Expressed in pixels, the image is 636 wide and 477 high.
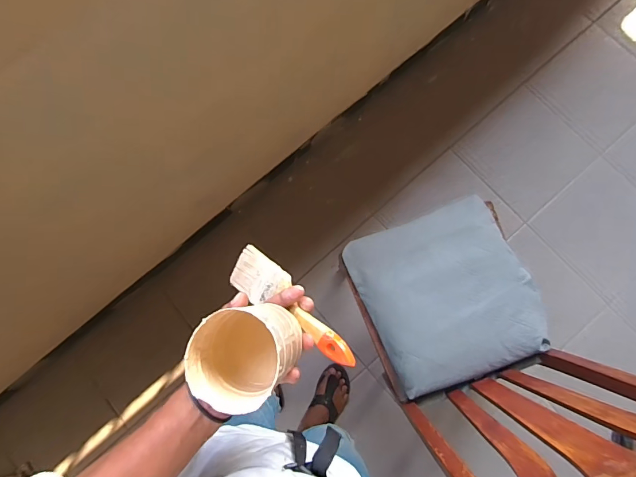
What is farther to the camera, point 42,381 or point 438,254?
point 42,381

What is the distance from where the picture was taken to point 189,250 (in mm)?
1504

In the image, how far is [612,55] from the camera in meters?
1.584

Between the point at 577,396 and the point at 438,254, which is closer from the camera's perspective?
the point at 577,396

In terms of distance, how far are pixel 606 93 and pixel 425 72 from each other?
0.717m

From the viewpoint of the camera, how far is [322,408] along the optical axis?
51.36 inches

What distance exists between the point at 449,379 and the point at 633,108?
1.384 m

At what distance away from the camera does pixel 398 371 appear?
0.966 meters

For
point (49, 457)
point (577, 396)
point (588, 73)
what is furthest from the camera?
point (588, 73)

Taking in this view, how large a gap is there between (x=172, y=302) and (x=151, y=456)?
117.9 centimetres

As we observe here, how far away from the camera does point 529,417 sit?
70.3cm

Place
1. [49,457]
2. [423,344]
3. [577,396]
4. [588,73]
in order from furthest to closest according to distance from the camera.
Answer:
[588,73] > [49,457] > [423,344] > [577,396]

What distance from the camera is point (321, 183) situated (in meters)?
1.550

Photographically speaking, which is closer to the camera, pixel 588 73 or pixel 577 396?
pixel 577 396

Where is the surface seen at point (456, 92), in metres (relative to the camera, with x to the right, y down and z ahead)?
(0.551, -0.579, 1.568)

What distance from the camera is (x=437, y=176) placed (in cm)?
155.3

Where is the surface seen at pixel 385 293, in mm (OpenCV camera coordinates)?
(169, 138, 988)

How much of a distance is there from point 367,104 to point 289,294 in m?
1.259

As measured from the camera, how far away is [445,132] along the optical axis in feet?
5.110

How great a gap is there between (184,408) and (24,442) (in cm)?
140.9

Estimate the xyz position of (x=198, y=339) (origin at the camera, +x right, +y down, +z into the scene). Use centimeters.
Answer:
(-10.9, 9.2, 36.1)

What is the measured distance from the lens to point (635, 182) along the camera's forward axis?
152.9 cm

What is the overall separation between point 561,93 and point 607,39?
0.300 m
